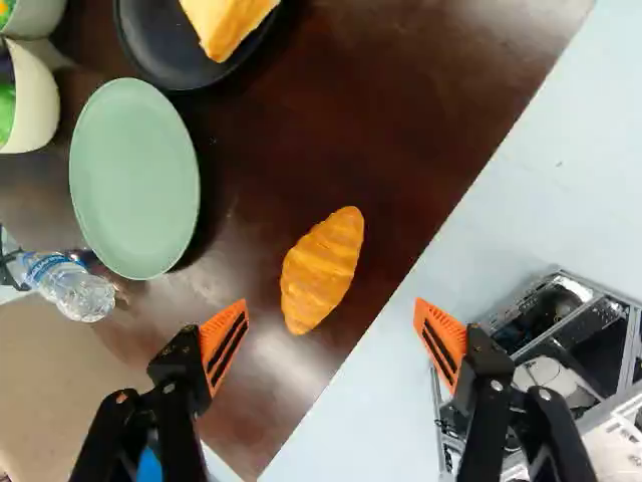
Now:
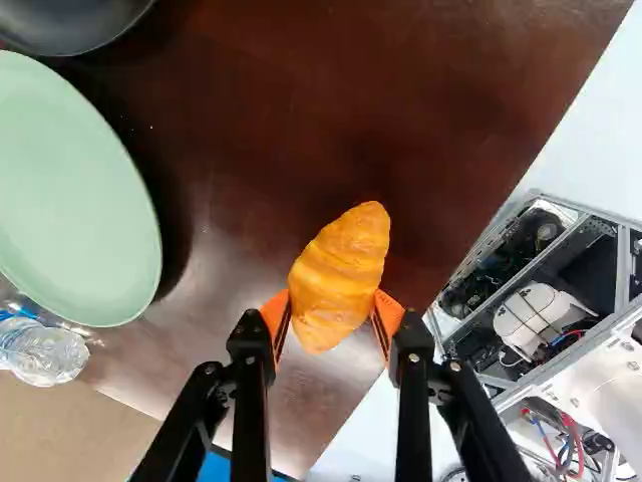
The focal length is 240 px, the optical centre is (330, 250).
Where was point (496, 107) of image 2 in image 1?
[438, 153]
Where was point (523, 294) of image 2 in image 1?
[527, 366]
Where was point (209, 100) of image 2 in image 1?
[253, 129]
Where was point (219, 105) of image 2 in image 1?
[259, 132]
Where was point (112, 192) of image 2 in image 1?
[176, 178]
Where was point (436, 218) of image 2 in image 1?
[394, 229]
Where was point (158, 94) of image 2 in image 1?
[224, 121]
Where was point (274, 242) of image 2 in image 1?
[274, 232]
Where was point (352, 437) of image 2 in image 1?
out of view
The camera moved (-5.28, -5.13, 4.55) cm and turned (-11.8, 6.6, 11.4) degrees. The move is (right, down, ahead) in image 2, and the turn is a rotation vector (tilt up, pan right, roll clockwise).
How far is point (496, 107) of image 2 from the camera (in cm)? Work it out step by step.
In image 1: (438, 153)
Lens distortion: small
With the camera's turn undone = (438, 153) rotated by (11.8, -6.6, -11.4) degrees = (390, 76)
Disparity in x = 390 − 496 = -106 px
Pixels from centre = 390 − 330 = 60 px
Depth = (focal length × move right − pixels from centre × move ahead) ÷ disparity = (240 × (-5.28) − 60 × 4.55) ÷ (-106) = (-1267.2 − 273) ÷ (-106) = -1540.2 ÷ (-106) = 14.5 cm
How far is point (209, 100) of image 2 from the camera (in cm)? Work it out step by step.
In image 1: (253, 129)
Lens distortion: small
With the camera's turn undone = (253, 129) rotated by (11.8, -6.6, -11.4) degrees = (175, 75)
Disparity in x = 175 − 209 = -34 px
Pixels from centre = 175 − 330 = -155 px
Depth = (focal length × move right − pixels from centre × move ahead) ÷ disparity = (240 × (-5.28) − (-155) × 4.55) ÷ (-34) = (-1267.2 − (-705.25)) ÷ (-34) = -561.95 ÷ (-34) = 16.5 cm
